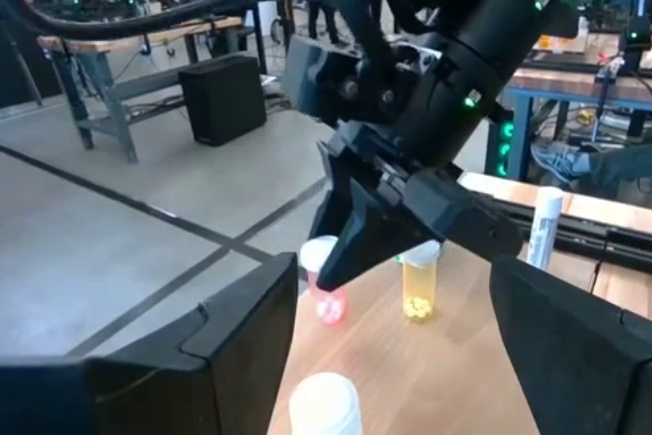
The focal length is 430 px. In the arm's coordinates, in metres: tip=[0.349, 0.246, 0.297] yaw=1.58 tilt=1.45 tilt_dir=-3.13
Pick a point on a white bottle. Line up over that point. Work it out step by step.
White bottle: pixel (324, 409)
Going straight down, the gripper lands: below the picture
Gap right in the picture ≈ -0.034 m
Gap up in the picture ≈ 0.037 m
Picture right, in the arm's axes = (cos(yaw), sin(yaw)) = (cos(1.58), sin(1.58)) = (-0.009, 1.000)
Picture up, in the arm's axes = (-sin(yaw), cos(yaw)) = (-1.000, -0.009)
Move = gap right × picture right + gap up × picture up = -0.034 × (-0.009, 1.000) + 0.037 × (-1.000, -0.009) = (-0.037, -0.034) m
New position = tip + move = (0.349, 0.246) + (-0.037, -0.034) = (0.312, 0.212) m
Length of the move = √((-0.037)² + (-0.034)²) = 0.050 m
Lined up before moving (within 0.02 m)? 0.050 ≥ 0.02, so no
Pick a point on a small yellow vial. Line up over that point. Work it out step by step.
Small yellow vial: pixel (421, 257)
Going straight down, the gripper lands: below the picture
Gap right in the picture ≈ 0.022 m
Gap up in the picture ≈ 0.154 m
Picture right, in the arm's axes = (cos(yaw), sin(yaw)) = (cos(1.58), sin(1.58)) = (-0.009, 1.000)
Picture up, in the arm's axes = (-sin(yaw), cos(yaw)) = (-1.000, -0.009)
Move = gap right × picture right + gap up × picture up = 0.022 × (-0.009, 1.000) + 0.154 × (-1.000, -0.009) = (-0.154, 0.021) m
New position = tip + move = (0.349, 0.246) + (-0.154, 0.021) = (0.195, 0.267) m
Length of the move = √((-0.154)² + 0.021²) = 0.155 m
Lined up before moving (within 0.02 m)? 0.155 ≥ 0.02, so no
